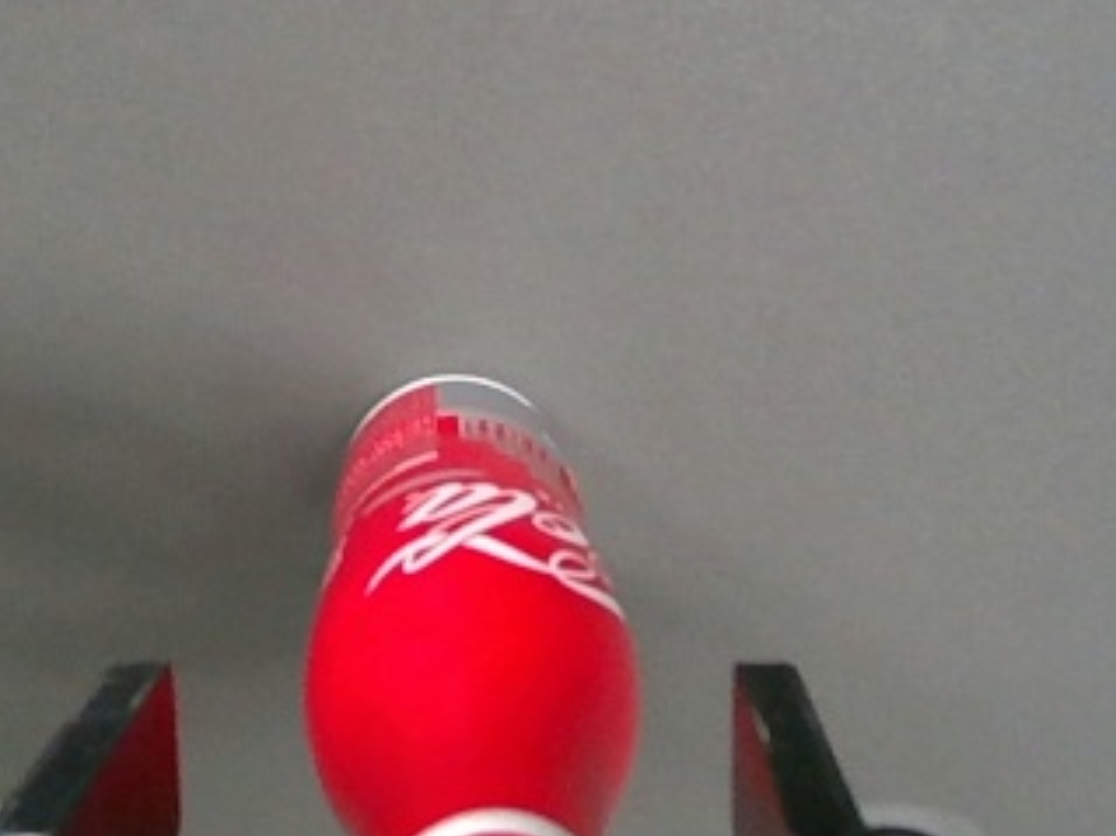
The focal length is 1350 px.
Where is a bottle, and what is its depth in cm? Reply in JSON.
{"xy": [470, 697], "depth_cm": 17.0}
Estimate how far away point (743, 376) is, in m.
0.313
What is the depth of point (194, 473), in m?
0.303
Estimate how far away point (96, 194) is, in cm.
29.3
